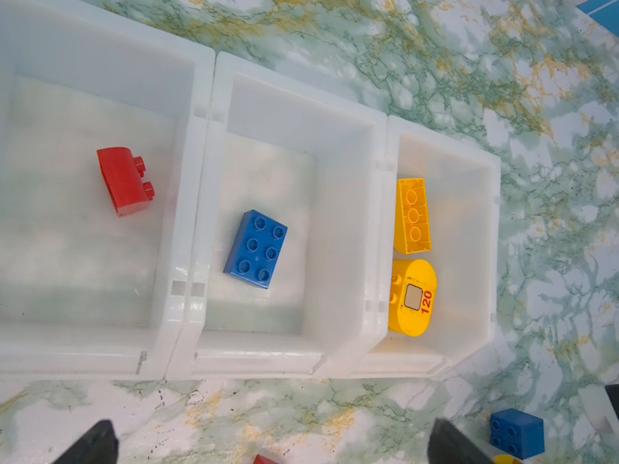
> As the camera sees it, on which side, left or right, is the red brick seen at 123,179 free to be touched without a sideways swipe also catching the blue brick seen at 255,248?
left
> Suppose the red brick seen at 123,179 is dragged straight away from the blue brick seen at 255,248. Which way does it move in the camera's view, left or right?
left
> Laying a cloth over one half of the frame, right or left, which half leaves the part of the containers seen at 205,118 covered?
left
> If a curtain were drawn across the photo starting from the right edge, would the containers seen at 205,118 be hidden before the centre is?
no
